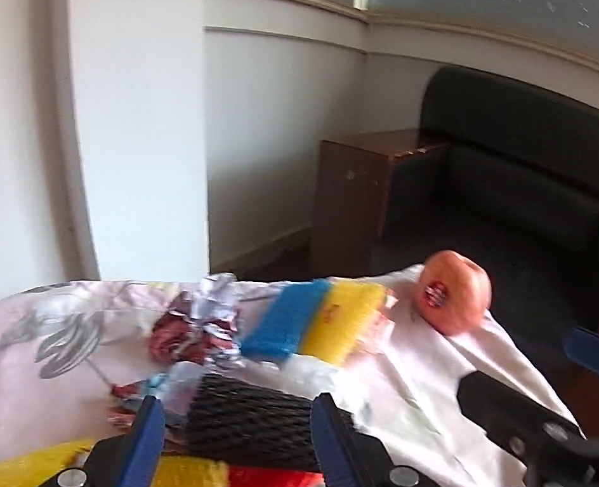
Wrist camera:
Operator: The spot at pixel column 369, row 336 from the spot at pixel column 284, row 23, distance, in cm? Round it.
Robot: 113 centimetres
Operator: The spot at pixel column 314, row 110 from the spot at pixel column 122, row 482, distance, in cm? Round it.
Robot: 150 centimetres
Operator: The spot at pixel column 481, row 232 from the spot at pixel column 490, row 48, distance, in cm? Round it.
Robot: 72 centimetres
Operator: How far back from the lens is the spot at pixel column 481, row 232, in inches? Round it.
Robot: 41 inches
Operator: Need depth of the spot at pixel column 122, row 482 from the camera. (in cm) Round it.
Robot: 7 centimetres
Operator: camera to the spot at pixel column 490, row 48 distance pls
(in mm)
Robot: 1182 millimetres
